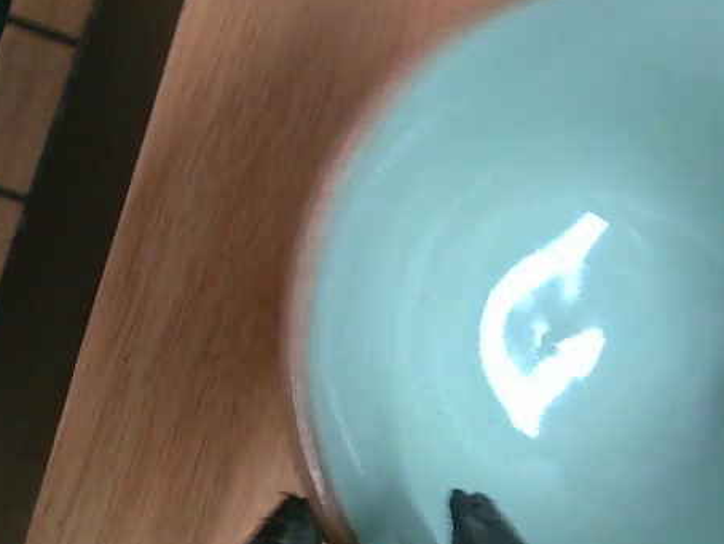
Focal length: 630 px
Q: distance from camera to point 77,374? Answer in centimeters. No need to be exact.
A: Approximately 15 cm.
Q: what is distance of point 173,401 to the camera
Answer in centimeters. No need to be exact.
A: Approximately 16 cm.
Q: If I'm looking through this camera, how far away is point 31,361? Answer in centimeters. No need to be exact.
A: Approximately 10 cm.
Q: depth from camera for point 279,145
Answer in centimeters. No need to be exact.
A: Approximately 17 cm.
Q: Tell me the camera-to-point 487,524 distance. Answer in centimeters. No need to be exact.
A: Approximately 8 cm.
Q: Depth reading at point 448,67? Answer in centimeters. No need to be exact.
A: Approximately 10 cm.
